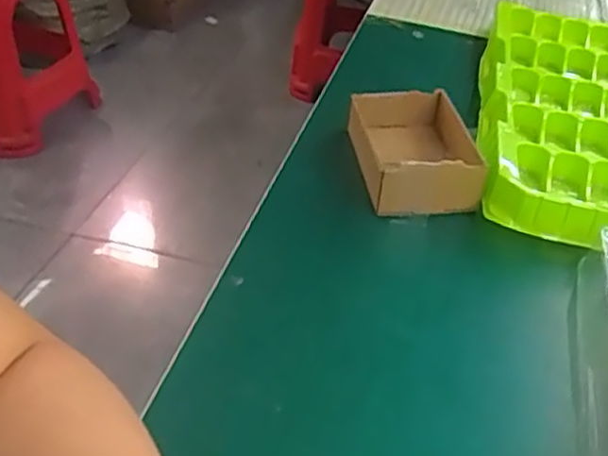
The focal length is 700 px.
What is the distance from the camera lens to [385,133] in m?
0.608

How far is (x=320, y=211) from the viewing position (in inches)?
20.56

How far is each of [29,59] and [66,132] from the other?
32.2 cm

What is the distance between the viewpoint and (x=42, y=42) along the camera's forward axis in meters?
2.035

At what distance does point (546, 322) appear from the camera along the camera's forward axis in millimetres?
435

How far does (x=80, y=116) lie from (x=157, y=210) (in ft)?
1.349

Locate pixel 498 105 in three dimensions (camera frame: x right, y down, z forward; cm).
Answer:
(17.1, -10.8, 60.3)

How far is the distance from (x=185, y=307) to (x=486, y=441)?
3.762 ft

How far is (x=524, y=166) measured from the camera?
0.548 metres

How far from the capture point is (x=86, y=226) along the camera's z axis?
1.668 meters

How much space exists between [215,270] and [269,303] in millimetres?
1091

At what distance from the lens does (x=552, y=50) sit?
2.322 feet

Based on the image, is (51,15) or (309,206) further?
(51,15)

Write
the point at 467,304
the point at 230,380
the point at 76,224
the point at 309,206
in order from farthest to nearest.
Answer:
the point at 76,224, the point at 309,206, the point at 467,304, the point at 230,380

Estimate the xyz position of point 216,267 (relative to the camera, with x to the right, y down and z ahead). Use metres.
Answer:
(-0.181, 0.084, 1.521)

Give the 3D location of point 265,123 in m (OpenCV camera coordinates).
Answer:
(-0.104, -0.298, 2.029)

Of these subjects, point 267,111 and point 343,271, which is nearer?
point 343,271

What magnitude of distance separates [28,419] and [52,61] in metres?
1.933

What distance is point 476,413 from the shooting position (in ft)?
1.249

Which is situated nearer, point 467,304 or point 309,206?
point 467,304

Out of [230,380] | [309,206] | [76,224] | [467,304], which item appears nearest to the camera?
[230,380]

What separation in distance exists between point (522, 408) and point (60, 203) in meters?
1.520

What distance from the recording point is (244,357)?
41.4cm
